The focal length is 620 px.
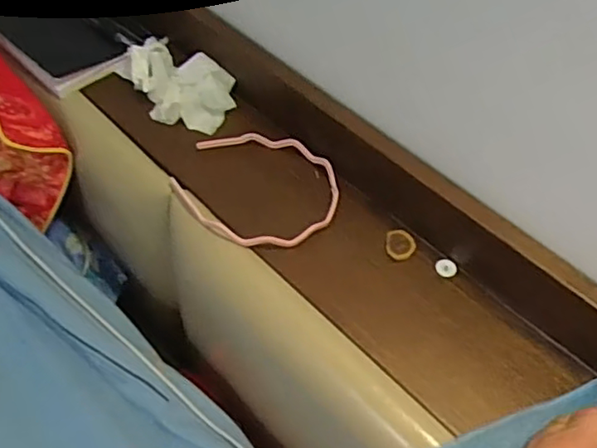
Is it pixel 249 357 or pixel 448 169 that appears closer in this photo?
pixel 448 169

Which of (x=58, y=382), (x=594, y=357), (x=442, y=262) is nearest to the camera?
(x=594, y=357)

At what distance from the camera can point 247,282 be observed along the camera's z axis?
0.52m

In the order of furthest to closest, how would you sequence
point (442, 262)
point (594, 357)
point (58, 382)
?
1. point (58, 382)
2. point (442, 262)
3. point (594, 357)

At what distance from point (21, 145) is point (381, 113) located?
332mm

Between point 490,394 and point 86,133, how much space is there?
443mm

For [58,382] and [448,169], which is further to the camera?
[58,382]

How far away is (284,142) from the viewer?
1.913 feet

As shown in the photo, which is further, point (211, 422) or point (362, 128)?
point (211, 422)

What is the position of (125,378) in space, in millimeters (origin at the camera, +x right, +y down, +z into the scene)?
(-164, 147, 589)

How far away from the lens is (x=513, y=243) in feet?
1.51

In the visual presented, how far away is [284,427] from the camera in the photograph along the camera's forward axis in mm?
562

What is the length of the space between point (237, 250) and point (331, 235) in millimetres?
81

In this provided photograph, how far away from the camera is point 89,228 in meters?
0.71

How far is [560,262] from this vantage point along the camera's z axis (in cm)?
44.9

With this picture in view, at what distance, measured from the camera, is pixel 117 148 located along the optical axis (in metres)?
0.60

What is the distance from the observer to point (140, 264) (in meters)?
0.68

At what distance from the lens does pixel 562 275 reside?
44.3 centimetres

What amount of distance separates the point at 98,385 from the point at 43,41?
36.6 centimetres

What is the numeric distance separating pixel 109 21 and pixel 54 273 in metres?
0.28

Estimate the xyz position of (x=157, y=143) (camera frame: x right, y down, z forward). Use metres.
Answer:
(-0.135, -0.077, 0.590)

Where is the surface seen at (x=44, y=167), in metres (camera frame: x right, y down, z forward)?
(-0.262, -0.058, 0.638)
